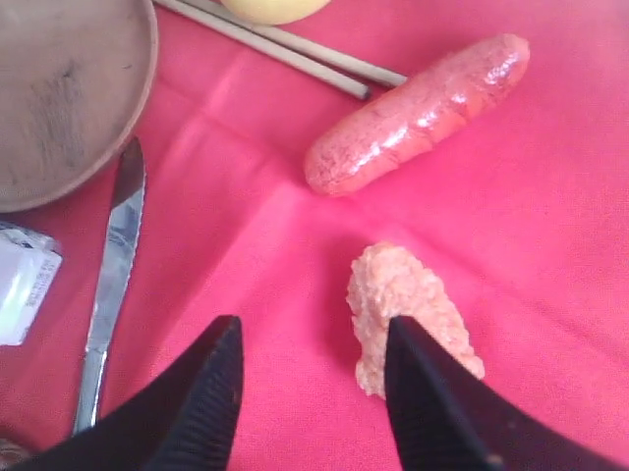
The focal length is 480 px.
- Depth estimate for pixel (197, 327), please. In cm, please.
- about 20.5 centimetres
- What's the 3D distance pixel (62, 104) to pixel (37, 411) (cm)?
- about 14.7 centimetres
- So which is further, pixel (591, 326) or pixel (62, 104)?
- pixel (62, 104)
